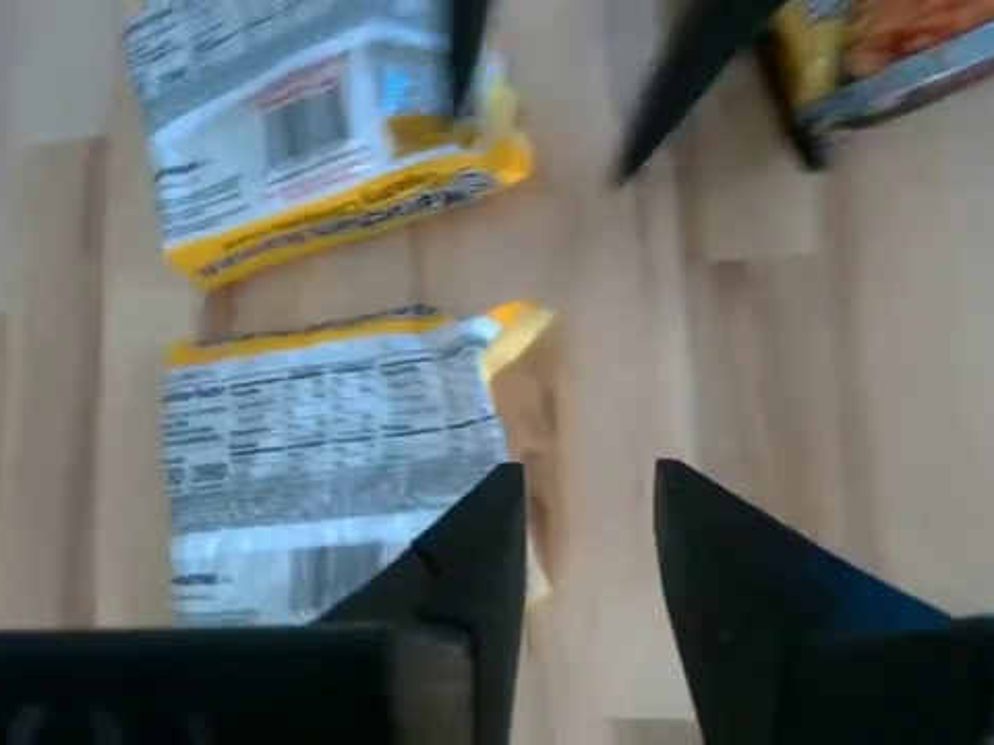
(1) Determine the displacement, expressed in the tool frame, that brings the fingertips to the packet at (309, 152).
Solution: left by 8.3 cm, then up by 4.7 cm, then forward by 13.1 cm
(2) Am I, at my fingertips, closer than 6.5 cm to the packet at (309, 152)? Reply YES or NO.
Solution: NO
